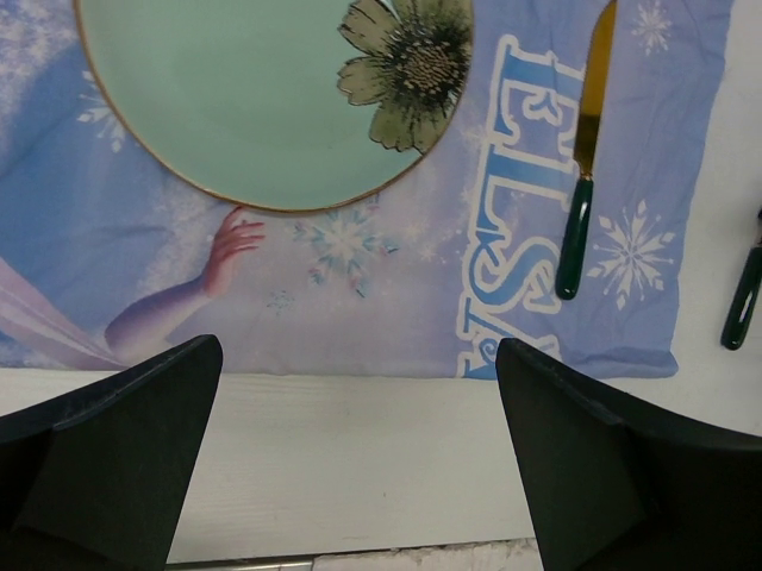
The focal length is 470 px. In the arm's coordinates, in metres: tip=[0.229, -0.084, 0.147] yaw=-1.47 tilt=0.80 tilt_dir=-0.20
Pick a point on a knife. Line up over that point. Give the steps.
Knife: at (593, 89)
Spot straight below the gripper: (303, 293)
Offset right in the image ≈ 0.189 m
Offset up in the image ≈ 0.129 m
Image right, in the arm's axes = (cos(yaw), sin(yaw)) = (cos(-1.47), sin(-1.47)) = (0.101, -0.995)
Image up, in the arm's axes = (-sin(yaw), cos(yaw)) = (0.995, 0.101)
Move = offset right × image right + offset up × image up = 0.189 × (0.101, -0.995) + 0.129 × (0.995, 0.101) = (0.147, -0.175) m
New position = tip + move = (0.229, -0.084) + (0.147, -0.175) = (0.376, -0.259) m
Length of the move = √(0.147² + (-0.175)²) = 0.229 m
Lined up before moving (within 0.02 m)? 0.229 ≥ 0.02, so no
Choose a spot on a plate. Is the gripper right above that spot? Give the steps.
Plate: at (289, 106)
Spot straight below the gripper: (303, 293)
Offset right in the image ≈ -0.007 m
Offset up in the image ≈ 0.104 m
Image right, in the arm's axes = (cos(yaw), sin(yaw)) = (cos(-1.47), sin(-1.47)) = (0.101, -0.995)
Image up, in the arm's axes = (-sin(yaw), cos(yaw)) = (0.995, 0.101)
Move = offset right × image right + offset up × image up = -0.007 × (0.101, -0.995) + 0.104 × (0.995, 0.101) = (0.103, 0.017) m
New position = tip + move = (0.229, -0.084) + (0.103, 0.017) = (0.332, -0.067) m
Length of the move = √(0.103² + 0.017²) = 0.104 m
Lined up (within 0.02 m)? 0.104 ≥ 0.02, so no
